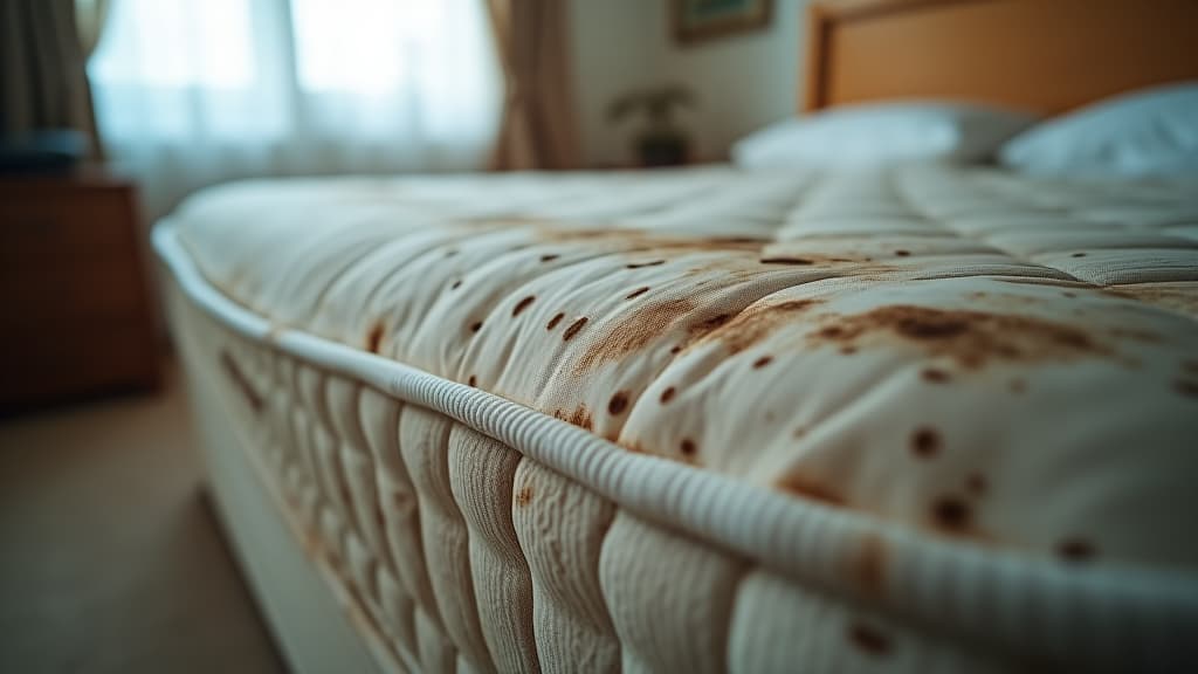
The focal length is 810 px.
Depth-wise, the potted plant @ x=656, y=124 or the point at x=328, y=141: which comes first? The point at x=328, y=141.
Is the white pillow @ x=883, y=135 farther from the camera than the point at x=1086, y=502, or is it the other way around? The white pillow @ x=883, y=135.
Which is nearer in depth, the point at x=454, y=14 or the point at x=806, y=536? The point at x=806, y=536.
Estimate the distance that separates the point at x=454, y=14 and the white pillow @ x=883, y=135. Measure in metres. 1.22 m.
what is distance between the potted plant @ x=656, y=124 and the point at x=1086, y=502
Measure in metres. 2.24 m.
